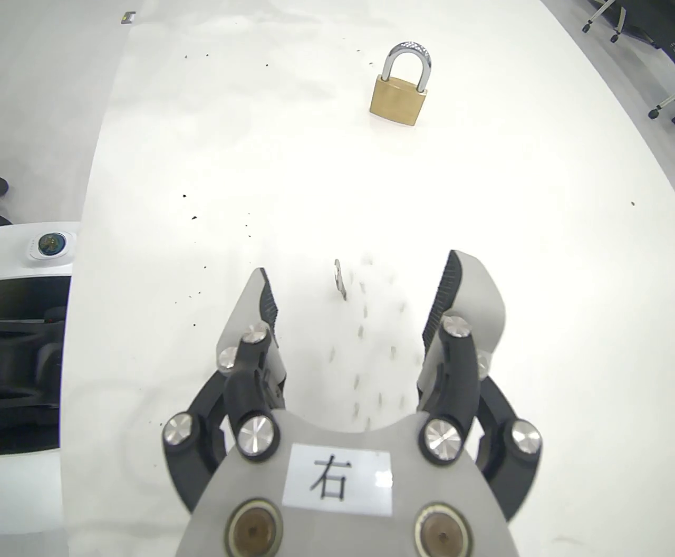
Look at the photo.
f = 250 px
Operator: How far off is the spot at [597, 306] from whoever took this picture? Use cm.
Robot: It's about 19.1 centimeters away.
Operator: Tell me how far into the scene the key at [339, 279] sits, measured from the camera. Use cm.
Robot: Around 17.5 centimeters.
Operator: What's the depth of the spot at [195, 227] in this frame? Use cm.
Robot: Somewhere near 18.2 centimeters.
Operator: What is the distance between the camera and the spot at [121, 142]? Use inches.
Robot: Maybe 8.0 inches.
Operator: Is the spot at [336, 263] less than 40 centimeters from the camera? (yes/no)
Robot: Yes
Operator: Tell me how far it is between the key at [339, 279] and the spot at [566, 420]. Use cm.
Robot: Close to 17.7 centimeters.
